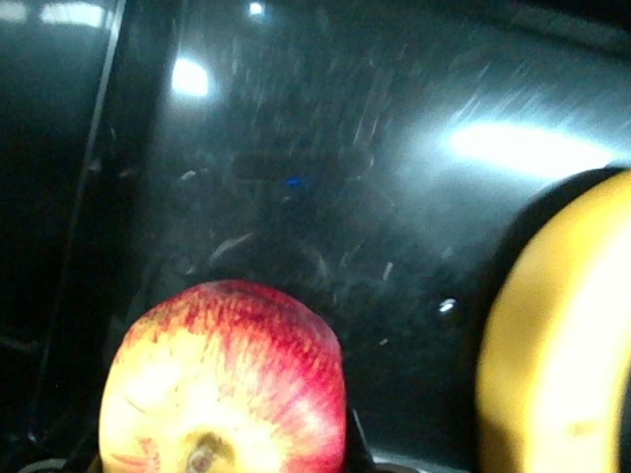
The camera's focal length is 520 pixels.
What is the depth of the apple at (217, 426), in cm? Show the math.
Actual size: about 6.0 cm
Edges: (99, 426), (346, 426)
Size in the image = 346 - 99 = 247 px
Distance from the camera = focal length * actual size / size in the image = 520 * 6.0 / 247 = 12.6 cm
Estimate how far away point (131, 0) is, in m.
0.188
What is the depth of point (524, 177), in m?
0.189
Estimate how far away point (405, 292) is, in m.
0.200
